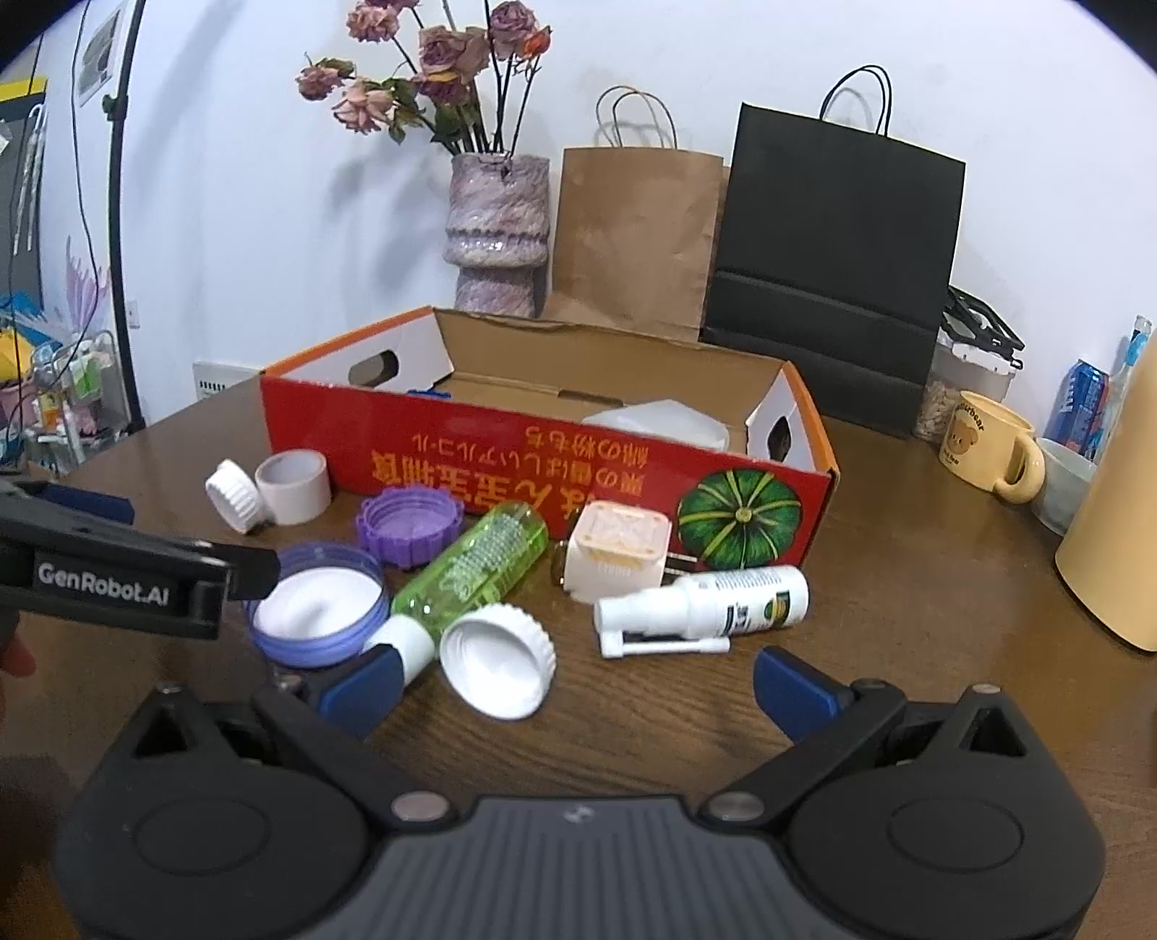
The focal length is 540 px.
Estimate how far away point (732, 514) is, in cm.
25.2
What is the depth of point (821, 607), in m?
0.26
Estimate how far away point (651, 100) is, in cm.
53.2
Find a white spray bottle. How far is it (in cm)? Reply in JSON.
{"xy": [706, 604], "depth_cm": 22.1}
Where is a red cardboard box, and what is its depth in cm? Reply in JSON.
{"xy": [550, 471], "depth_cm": 26.5}
